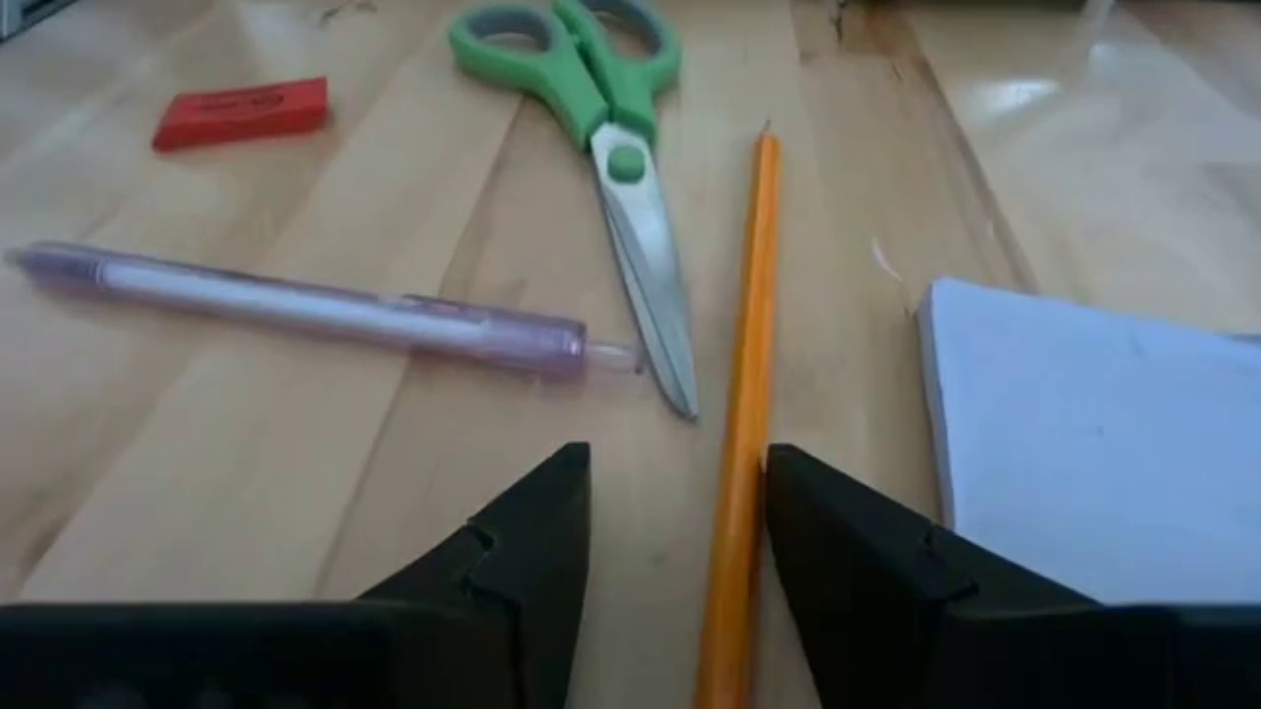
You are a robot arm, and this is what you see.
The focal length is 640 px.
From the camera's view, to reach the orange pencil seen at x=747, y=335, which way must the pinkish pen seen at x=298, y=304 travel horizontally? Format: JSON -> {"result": "right"}
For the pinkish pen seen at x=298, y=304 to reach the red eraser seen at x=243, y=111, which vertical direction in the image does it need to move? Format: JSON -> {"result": "up"}
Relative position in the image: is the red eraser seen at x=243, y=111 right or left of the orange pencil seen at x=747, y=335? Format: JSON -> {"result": "left"}
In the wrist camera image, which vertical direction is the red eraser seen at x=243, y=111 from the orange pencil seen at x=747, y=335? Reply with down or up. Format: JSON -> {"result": "up"}
